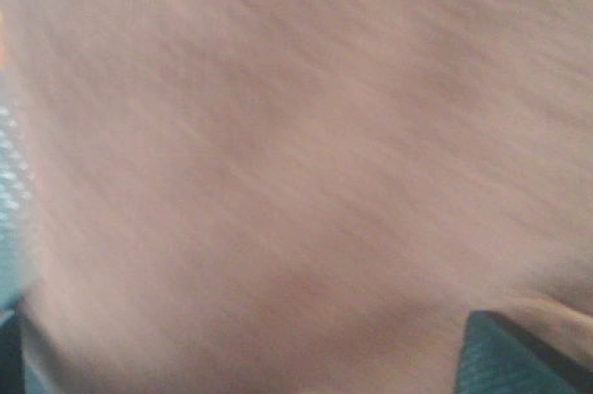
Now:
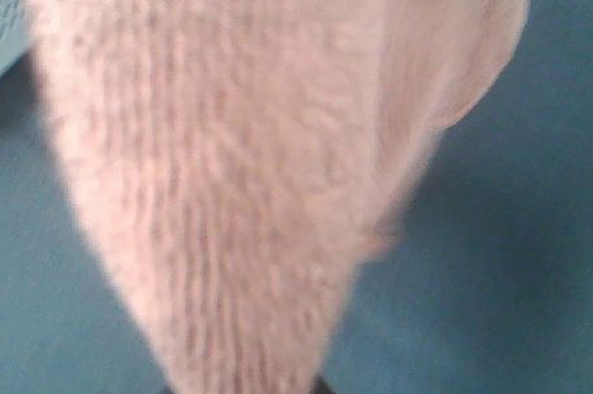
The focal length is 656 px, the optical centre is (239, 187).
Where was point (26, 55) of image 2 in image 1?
hidden
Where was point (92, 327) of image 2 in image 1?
out of view
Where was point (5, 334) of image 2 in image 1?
out of view
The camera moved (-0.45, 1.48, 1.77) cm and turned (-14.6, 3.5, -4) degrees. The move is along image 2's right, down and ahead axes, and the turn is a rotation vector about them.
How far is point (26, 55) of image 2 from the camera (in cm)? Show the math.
In image 1: hidden, so can't triangulate
Depth ≈ 42.8 cm
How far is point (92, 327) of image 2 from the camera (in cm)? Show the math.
In image 1: out of view, so can't triangulate
Depth ≈ 35.2 cm
